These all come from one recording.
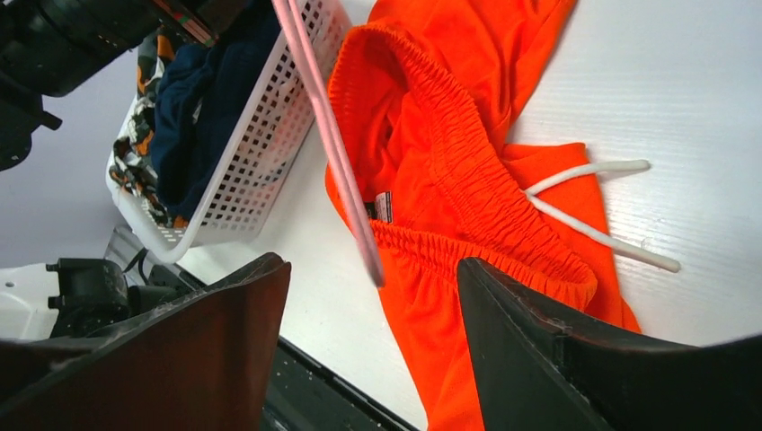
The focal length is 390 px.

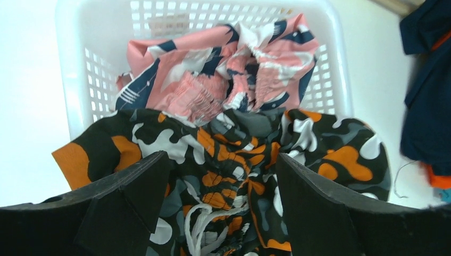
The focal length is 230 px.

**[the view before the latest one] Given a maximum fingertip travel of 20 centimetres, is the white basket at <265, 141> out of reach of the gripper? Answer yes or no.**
Yes.

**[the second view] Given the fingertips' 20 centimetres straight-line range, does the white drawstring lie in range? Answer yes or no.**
Yes.

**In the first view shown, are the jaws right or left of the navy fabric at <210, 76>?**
Right.

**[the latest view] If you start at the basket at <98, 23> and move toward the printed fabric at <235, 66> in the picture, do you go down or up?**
Down.

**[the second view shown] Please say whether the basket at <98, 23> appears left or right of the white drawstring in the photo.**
Left.

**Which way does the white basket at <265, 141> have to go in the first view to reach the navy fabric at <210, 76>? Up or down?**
Up.

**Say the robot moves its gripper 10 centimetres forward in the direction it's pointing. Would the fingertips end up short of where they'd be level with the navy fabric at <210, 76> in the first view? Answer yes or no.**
Yes.

